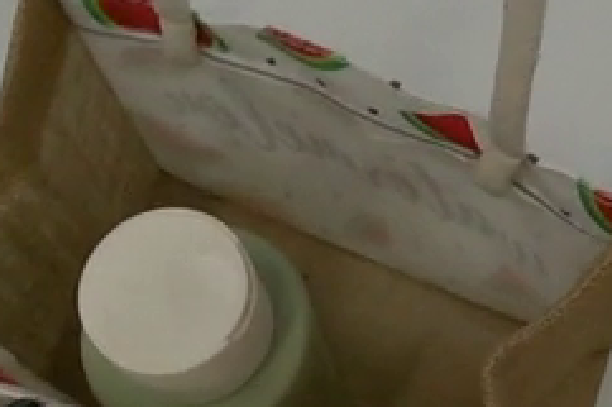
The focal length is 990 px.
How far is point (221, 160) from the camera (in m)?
0.397
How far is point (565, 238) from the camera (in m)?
0.303
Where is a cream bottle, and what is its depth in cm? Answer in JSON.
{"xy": [206, 355], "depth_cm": 25.7}
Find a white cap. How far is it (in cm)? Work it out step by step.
Position in the image: (173, 297)
Edges: (108, 235), (250, 376)
Size in the image = sqrt((250 - 108)^2 + (376 - 235)^2) = 200 px
Actual size ≈ 5.5 cm
Depth = focal length * actual size / size in the image = 990 * 5.5 / 200 = 27.2 cm
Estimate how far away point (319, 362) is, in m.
0.320
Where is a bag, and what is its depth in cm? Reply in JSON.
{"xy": [469, 271], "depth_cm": 38.1}
